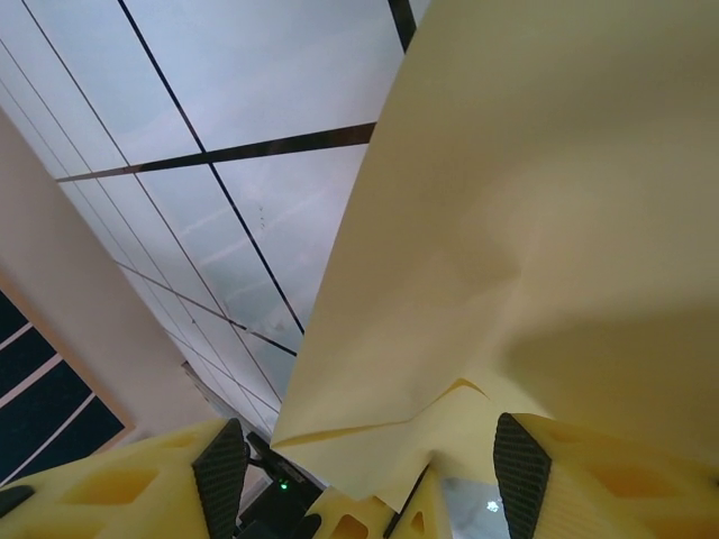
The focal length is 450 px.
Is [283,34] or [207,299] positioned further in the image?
[207,299]

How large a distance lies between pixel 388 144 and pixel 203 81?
0.073 m

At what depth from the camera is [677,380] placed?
7.1cm

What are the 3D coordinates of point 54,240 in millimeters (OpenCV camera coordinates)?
(-380, -42, 547)

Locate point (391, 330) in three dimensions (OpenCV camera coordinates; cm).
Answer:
(0.7, 1.2, 9.4)

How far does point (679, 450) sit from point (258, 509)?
43.8cm

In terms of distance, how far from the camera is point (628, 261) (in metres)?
0.065

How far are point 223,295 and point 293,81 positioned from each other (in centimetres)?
17.3

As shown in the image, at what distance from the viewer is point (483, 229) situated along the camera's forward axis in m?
0.080

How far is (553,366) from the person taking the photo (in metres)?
0.090

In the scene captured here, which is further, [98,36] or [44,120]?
[44,120]

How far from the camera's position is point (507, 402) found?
109 millimetres

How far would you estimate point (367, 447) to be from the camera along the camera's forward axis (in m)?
0.110

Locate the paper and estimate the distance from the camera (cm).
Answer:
[528,202], 7.1 cm

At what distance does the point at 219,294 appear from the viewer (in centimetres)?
24.9

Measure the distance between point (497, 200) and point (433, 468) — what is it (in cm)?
11.2

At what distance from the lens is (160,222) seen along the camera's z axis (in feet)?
0.821

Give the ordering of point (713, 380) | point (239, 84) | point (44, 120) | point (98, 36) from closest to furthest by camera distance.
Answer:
1. point (713, 380)
2. point (239, 84)
3. point (98, 36)
4. point (44, 120)
